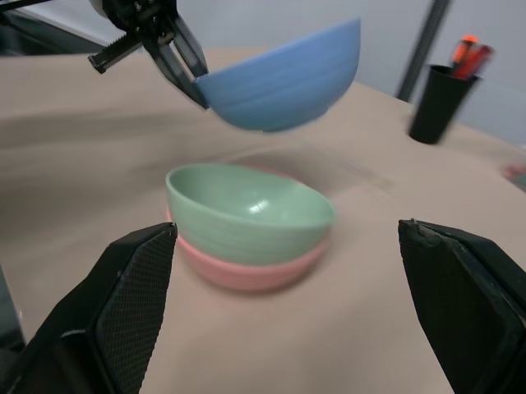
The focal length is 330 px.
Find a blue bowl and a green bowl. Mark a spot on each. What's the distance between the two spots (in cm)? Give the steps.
Blue bowl: pixel (283, 88), depth ≈ 24.7 cm
Green bowl: pixel (274, 204), depth ≈ 31.3 cm
Gap across the image ≈ 9.1 cm
Depth gap = 31.3 − 24.7 = 6.6 cm
Straight-line distance = √(gap across the image² + depth gap²) = √(9.1² + 6.6²) = 11.2 cm
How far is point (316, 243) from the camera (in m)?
0.236
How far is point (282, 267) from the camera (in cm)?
22.3
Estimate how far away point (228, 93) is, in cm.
26.0
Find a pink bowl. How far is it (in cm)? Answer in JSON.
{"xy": [234, 277], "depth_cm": 22.4}
